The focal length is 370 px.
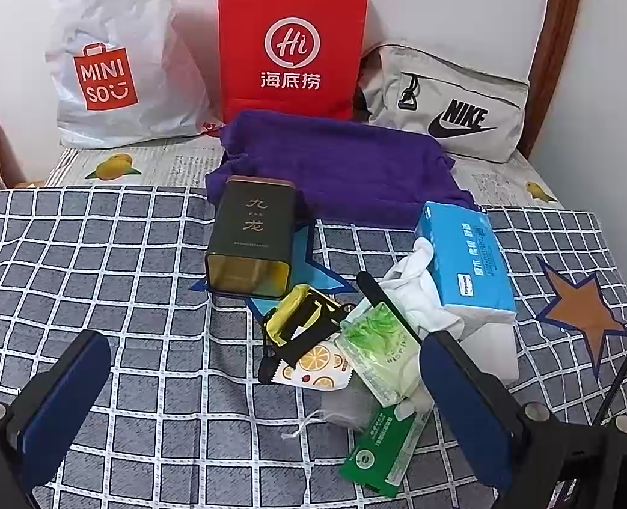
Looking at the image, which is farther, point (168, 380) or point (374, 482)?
point (168, 380)

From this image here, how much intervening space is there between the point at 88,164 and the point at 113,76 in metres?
0.151

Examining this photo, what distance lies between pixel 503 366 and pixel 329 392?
0.144 meters

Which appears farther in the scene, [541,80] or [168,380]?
[541,80]

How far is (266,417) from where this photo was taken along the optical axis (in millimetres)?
290

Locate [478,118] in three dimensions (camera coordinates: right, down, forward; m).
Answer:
(0.307, -0.238, 0.595)

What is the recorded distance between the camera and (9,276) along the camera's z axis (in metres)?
0.319

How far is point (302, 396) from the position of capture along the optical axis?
12.17 inches

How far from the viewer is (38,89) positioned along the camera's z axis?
554 mm

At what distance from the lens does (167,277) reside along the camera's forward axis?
0.371 metres

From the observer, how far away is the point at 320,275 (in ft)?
1.329

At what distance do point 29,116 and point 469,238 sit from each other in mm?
861

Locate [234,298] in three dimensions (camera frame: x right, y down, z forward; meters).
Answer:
(-0.080, 0.046, 0.371)

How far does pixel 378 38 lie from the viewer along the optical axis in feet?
2.073

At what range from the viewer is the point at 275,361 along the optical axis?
0.310 m

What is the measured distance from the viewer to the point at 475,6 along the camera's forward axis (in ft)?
1.943

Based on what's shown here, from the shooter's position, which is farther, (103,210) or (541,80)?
(541,80)

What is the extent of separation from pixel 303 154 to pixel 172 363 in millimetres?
373

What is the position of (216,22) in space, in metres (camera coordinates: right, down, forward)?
(-0.166, -0.420, 0.557)

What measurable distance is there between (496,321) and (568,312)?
0.568ft

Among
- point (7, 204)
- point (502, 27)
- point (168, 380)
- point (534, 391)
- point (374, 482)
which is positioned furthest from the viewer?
point (502, 27)

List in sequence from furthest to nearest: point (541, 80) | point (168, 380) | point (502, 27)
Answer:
point (541, 80)
point (502, 27)
point (168, 380)

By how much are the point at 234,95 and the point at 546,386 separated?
1.985 ft
